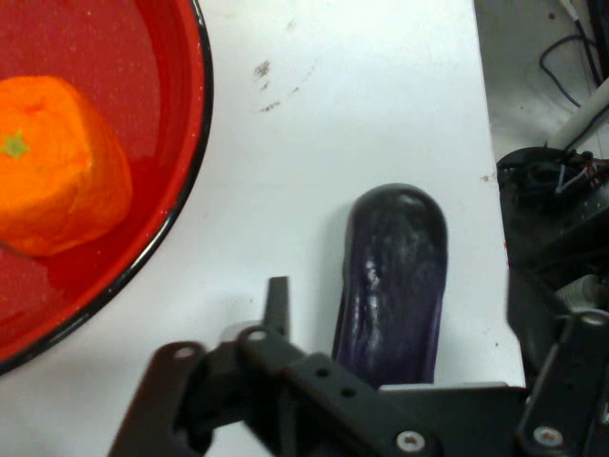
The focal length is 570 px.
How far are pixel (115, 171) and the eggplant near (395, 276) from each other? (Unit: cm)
11.4 cm
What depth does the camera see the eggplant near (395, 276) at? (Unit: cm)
21.6 cm
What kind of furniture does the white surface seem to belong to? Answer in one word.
Table
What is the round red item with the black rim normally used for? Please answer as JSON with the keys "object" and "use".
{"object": "plate", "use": "holding or serving food"}
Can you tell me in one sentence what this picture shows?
A black robotic gripper is positioned over a dark purple eggplant on a white table, with an orange fruit in a red, black-rimmed dish to the left.
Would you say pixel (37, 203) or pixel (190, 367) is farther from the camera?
pixel (37, 203)
